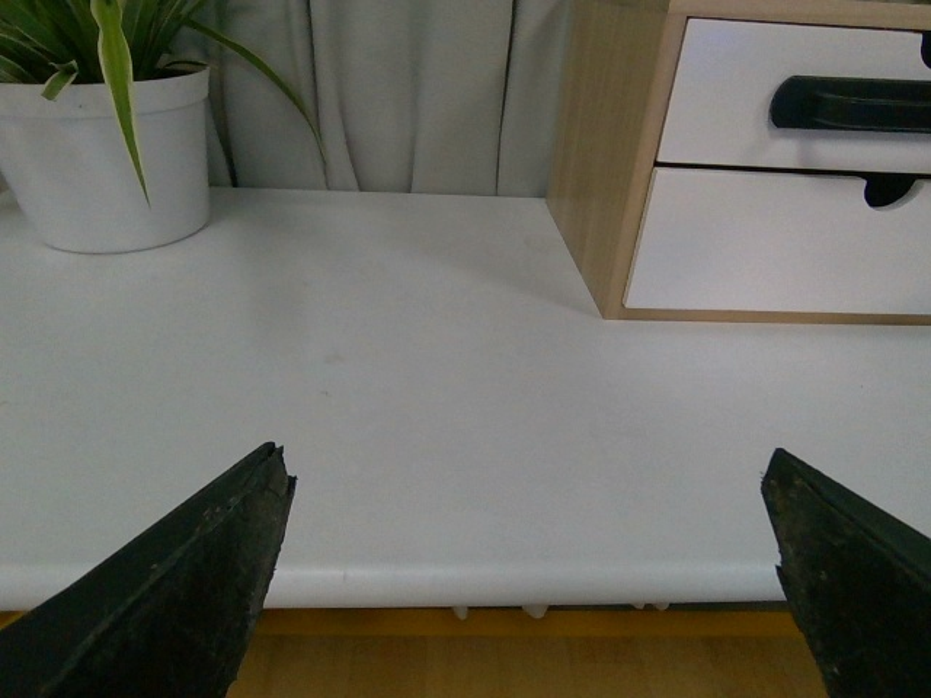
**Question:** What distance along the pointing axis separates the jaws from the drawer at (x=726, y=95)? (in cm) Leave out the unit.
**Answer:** 29.3

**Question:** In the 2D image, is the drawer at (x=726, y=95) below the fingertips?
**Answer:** no

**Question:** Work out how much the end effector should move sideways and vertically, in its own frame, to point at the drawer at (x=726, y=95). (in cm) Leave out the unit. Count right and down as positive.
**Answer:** (14.5, -3.1)

